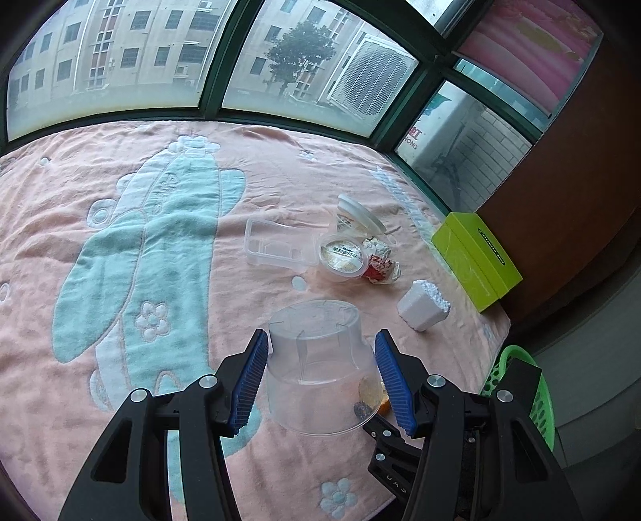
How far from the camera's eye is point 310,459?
0.170m

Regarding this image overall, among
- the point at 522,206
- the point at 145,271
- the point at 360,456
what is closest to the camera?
the point at 360,456

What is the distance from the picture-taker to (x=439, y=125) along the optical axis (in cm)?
84.5

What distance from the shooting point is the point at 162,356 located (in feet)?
0.568

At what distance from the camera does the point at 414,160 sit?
98.9 cm

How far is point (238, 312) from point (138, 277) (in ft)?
0.376

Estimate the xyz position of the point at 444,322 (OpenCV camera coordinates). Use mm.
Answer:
(203, 81, 362)

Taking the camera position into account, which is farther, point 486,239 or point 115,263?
point 486,239

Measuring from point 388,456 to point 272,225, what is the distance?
0.966 feet

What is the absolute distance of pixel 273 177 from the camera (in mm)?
403

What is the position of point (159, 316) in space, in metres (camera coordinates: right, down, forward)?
(-0.150, 0.041, 0.193)

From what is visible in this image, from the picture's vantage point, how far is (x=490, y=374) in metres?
0.336

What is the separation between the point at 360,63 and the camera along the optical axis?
0.520 m

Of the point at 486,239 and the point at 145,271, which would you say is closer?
the point at 145,271

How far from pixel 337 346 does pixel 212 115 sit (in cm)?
59.1

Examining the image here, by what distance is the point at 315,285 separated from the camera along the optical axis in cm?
29.7

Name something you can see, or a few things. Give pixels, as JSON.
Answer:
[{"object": "clear plastic cup", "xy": [321, 361]}]

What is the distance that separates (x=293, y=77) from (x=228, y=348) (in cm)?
65.1
